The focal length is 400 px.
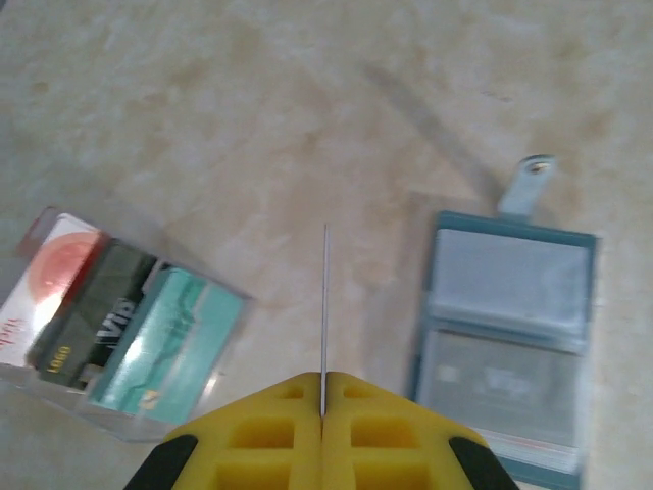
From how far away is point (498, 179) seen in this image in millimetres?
291

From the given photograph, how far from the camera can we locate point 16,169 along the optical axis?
1.112ft

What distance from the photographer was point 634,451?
23.3 cm

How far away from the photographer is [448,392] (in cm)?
24.2

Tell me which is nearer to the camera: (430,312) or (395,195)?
(430,312)

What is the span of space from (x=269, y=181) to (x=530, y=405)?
0.755 feet

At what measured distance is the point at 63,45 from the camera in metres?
0.375

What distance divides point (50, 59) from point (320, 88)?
260mm

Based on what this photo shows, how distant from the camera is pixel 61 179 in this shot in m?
0.331

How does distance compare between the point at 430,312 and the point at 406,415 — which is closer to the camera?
the point at 406,415

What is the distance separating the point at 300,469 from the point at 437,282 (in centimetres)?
22.5

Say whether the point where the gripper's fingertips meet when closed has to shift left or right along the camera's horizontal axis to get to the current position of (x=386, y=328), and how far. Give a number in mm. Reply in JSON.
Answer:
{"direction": "right", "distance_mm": 44}

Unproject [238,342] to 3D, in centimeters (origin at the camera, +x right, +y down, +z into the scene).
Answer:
(-5.6, 6.5, 27.6)

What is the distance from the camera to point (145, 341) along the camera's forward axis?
0.234 metres

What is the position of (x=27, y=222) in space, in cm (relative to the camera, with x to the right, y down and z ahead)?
(-23.8, -2.1, 32.2)

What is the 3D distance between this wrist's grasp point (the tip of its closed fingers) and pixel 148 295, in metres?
0.178

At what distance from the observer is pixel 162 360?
24.1cm

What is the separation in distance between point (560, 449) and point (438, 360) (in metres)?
0.082

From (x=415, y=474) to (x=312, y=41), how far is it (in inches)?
14.08

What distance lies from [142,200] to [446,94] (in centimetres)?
25.5

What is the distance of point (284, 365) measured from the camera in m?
0.269

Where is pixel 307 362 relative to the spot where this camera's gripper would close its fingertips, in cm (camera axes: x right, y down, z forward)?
(-0.9, 4.2, 17.4)

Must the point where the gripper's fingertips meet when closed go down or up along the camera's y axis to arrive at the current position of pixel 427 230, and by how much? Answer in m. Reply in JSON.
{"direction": "up", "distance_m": 0.047}

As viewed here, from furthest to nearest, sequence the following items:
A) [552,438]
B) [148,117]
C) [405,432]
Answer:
[148,117], [552,438], [405,432]

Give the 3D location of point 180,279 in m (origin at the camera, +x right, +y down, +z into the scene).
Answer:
(-0.085, 0.019, 0.243)

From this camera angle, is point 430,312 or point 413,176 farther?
point 413,176

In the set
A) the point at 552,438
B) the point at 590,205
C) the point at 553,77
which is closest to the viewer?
the point at 552,438
